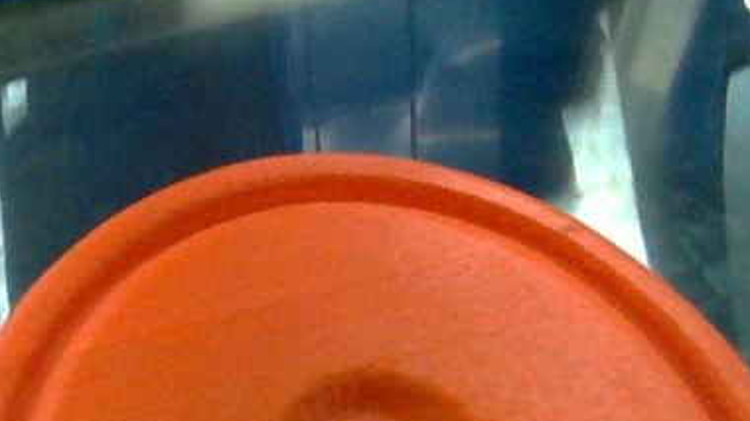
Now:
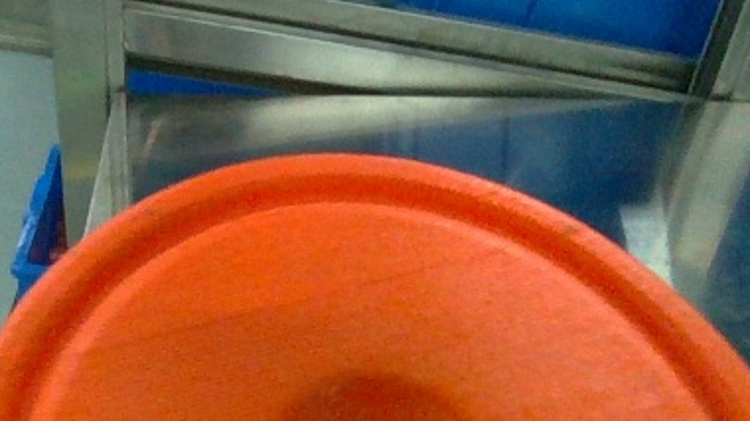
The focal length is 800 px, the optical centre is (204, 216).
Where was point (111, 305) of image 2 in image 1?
moved
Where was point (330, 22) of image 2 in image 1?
out of view
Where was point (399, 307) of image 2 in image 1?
moved
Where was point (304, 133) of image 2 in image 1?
[131, 42]
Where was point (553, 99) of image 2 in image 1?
out of view
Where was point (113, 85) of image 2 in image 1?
out of view
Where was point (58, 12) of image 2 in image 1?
out of view
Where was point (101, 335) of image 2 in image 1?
moved
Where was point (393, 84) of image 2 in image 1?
out of view
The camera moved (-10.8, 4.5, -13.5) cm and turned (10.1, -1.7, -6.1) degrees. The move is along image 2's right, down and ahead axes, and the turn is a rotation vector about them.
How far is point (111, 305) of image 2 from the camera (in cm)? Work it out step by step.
Match in image 1: it moved, so can't triangulate
Depth: about 8.6 cm
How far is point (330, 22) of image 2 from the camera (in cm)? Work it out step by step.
Match in image 1: out of view, so can't triangulate
Depth: about 76.6 cm
